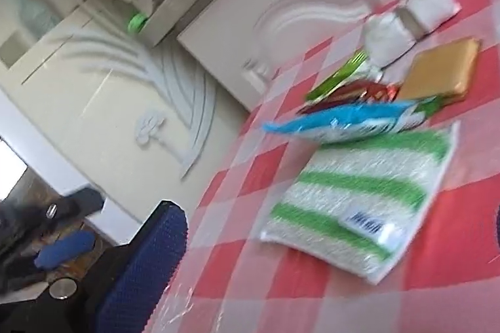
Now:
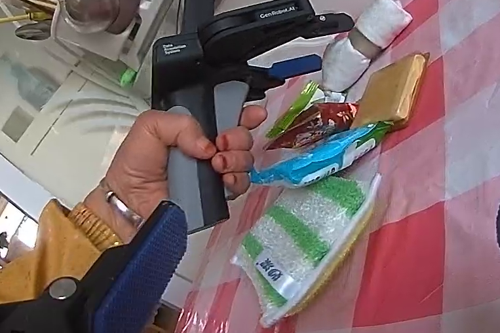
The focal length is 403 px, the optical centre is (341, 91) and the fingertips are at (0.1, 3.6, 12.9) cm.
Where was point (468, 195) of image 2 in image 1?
out of view
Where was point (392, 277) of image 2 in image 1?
[452, 239]
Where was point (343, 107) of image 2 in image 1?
[379, 87]
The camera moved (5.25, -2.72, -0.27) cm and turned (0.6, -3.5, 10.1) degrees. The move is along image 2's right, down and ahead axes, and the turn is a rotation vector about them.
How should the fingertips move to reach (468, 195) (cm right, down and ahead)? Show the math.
Match in image 1: out of view, so can't triangulate
Estimated depth ≈ 17.3 cm
Right of the camera ≈ 5.8 cm
Down from the camera ≈ 4.8 cm
Offset = (right, down, depth) − fingertips = (5.8, 4.8, 17.3) − (0.1, 3.6, 12.9) = (5.7, 1.2, 4.4) cm
Is that point where the fingertips would close? no
